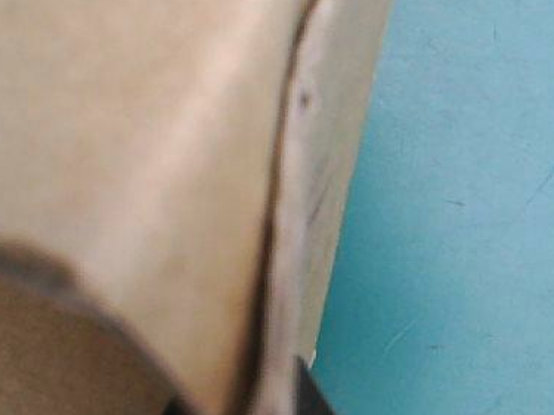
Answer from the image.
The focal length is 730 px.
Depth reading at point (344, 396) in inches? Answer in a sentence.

Point (344, 396) sits about 11.1 in away.

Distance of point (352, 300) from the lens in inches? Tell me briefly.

Roughly 11.1 in.

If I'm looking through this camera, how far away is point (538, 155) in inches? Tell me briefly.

Roughly 10.8 in.

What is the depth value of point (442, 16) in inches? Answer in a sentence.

That's 11.0 in.

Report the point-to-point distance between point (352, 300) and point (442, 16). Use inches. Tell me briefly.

Close to 4.4 in.

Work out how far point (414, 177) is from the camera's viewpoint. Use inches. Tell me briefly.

Around 11.0 in.

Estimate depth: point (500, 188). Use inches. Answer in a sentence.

That's 10.8 in.

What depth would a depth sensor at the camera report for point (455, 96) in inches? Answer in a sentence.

It's 10.9 in away.

